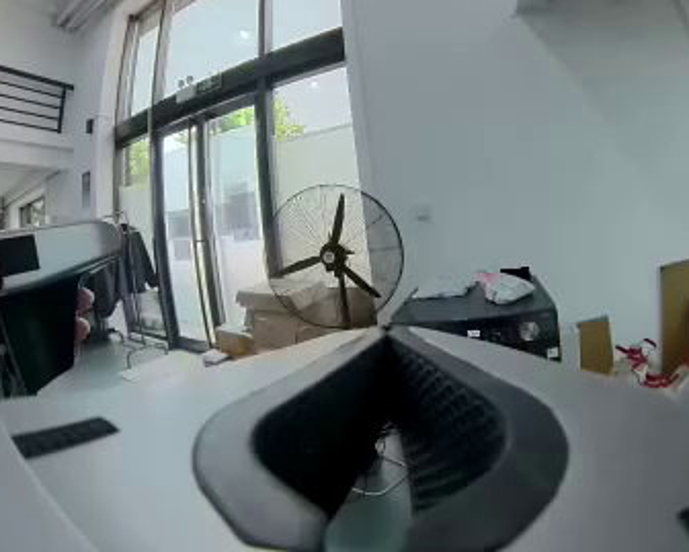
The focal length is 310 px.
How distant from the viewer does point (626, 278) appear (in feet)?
4.85

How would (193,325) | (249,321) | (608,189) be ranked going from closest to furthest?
(608,189) < (249,321) < (193,325)

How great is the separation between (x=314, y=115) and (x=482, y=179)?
5.375ft

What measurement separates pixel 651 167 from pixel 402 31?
1.90 metres

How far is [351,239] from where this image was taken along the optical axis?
212.4cm

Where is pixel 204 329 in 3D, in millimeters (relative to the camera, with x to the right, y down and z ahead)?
(-1609, 660, 3611)

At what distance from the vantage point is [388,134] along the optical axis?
74.71 inches

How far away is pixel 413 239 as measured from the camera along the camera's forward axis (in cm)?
199.4

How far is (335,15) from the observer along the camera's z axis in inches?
85.94

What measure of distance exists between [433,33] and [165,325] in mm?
4367

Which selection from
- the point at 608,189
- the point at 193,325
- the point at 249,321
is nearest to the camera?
the point at 608,189

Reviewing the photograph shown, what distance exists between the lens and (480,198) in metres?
1.75

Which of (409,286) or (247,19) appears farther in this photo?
(247,19)

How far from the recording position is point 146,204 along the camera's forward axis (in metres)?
3.86

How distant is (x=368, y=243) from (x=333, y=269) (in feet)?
1.11

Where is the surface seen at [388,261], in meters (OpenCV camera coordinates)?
(0.289, -0.089, 2.058)

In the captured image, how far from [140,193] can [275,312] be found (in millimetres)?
3098

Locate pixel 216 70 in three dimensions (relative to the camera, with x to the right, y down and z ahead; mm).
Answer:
(-1576, -2242, 2961)

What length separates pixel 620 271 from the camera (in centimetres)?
148.7

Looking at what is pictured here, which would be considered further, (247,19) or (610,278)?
(247,19)

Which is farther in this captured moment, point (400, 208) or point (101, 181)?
point (101, 181)

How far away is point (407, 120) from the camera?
1.82 metres

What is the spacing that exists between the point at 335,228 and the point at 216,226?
198.0 cm
